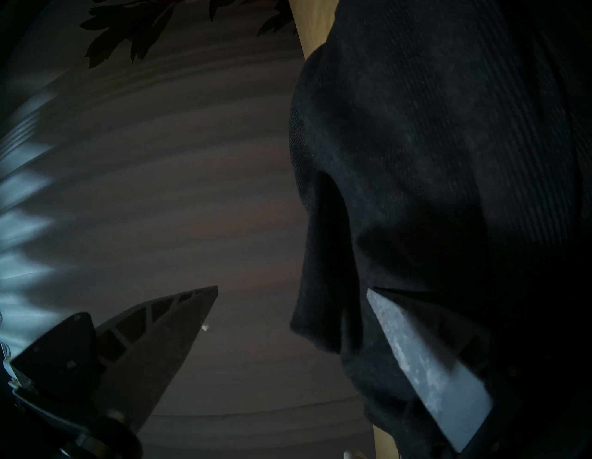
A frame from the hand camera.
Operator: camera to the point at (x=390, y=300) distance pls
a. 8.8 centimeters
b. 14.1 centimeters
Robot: a.
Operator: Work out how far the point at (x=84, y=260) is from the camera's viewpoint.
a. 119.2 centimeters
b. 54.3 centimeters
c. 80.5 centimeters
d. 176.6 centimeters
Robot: c.
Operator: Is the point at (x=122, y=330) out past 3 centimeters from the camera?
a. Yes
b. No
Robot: a.
